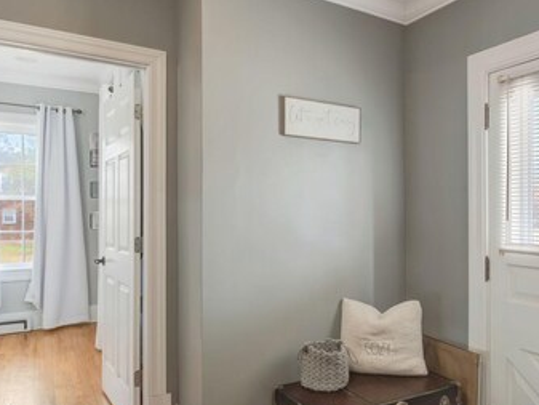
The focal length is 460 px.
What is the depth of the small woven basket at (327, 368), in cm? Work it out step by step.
Edge pixels: (324, 339), (324, 392)
Actual size ≈ 23.9 cm
Apparent size = 392 − 339 = 53 px
Distance = focal length × actual size ÷ apparent size = 460 × 23.9 ÷ 53 = 207.4 cm
